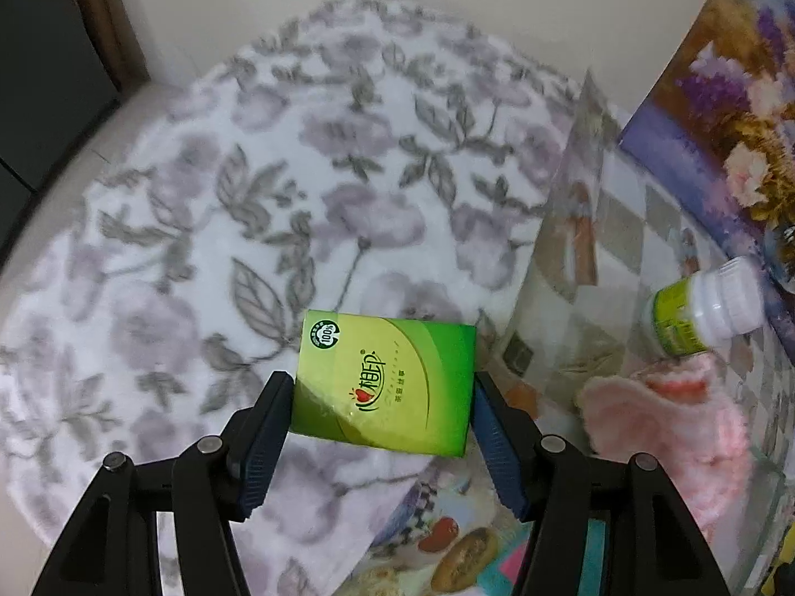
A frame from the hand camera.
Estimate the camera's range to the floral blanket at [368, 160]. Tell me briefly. Roughly 9.0 inches.
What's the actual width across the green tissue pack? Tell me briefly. roughly 2.3 inches
